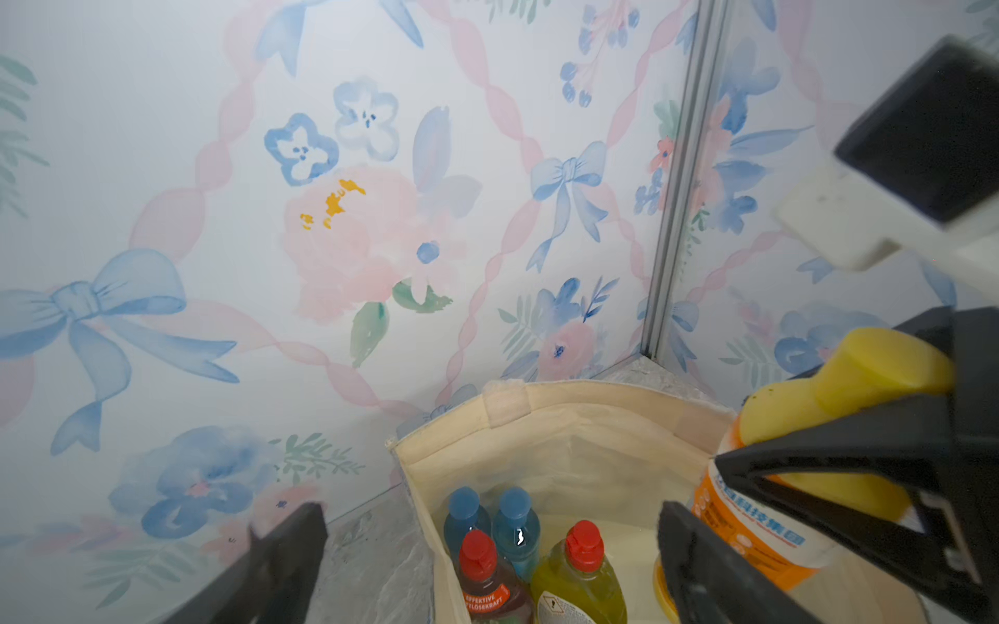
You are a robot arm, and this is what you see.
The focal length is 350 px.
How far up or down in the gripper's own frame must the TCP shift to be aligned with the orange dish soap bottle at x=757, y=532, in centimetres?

6.8 cm down.

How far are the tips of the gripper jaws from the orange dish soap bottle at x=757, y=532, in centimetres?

14.5 cm.

